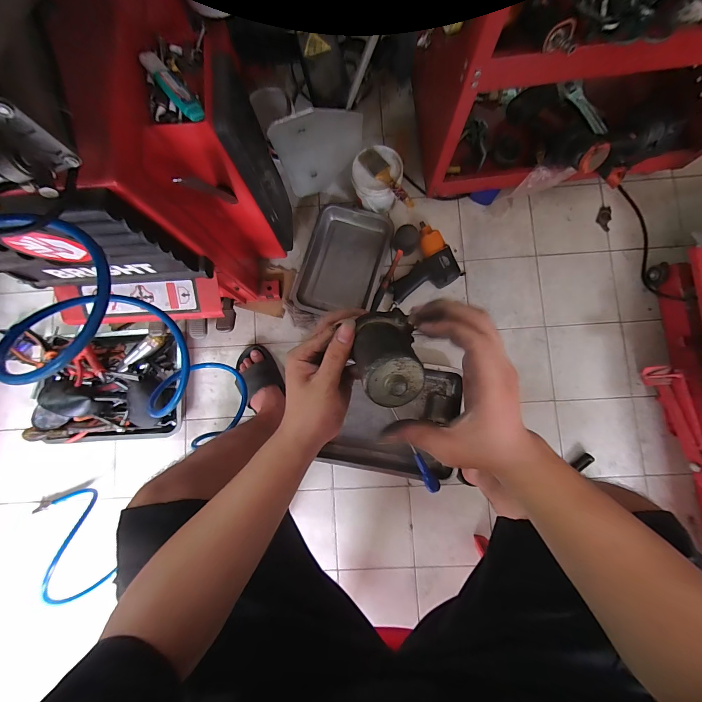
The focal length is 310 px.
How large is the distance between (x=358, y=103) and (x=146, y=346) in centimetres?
94.2

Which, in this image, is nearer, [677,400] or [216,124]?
[216,124]

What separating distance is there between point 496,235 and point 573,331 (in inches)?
13.35

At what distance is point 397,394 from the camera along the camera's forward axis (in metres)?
0.230

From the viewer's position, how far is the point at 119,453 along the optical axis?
2.836 feet

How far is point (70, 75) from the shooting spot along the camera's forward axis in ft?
1.096

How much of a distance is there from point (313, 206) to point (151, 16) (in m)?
0.511

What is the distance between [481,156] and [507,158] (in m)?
0.068

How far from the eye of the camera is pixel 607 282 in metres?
0.858

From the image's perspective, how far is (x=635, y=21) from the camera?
0.486m

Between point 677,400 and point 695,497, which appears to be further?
point 695,497

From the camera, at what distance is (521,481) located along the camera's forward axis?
0.252 metres

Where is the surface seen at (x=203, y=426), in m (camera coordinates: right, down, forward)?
(-0.413, 0.212, 0.856)

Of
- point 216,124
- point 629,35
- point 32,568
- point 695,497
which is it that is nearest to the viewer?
point 216,124

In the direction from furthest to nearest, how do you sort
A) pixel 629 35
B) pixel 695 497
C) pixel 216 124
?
1. pixel 695 497
2. pixel 629 35
3. pixel 216 124

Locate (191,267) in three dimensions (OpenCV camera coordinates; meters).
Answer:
(-0.287, -0.151, 0.551)

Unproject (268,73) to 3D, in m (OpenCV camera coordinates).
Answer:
(-0.250, -0.843, 0.931)

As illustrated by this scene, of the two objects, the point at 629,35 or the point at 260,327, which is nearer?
the point at 629,35

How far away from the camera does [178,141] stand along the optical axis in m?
0.434

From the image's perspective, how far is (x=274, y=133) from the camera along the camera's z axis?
494 mm

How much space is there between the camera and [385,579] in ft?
2.648

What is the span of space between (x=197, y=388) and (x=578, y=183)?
49.05 inches

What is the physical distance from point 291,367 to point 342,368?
0.050 metres
